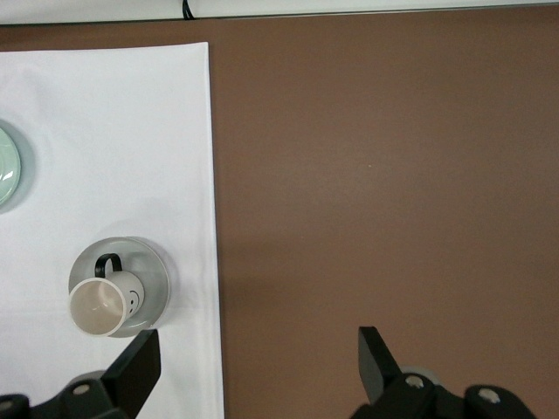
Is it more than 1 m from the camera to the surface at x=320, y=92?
no

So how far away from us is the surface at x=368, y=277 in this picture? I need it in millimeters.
It's about 614 mm away.

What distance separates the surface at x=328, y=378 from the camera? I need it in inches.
It's about 24.4 in away.

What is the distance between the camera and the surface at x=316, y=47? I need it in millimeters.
That's 609 mm.

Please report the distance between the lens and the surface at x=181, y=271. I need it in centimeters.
The surface at x=181, y=271 sits about 62.2 cm away.

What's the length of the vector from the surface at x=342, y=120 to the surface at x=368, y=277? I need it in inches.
My estimate is 11.4 in.

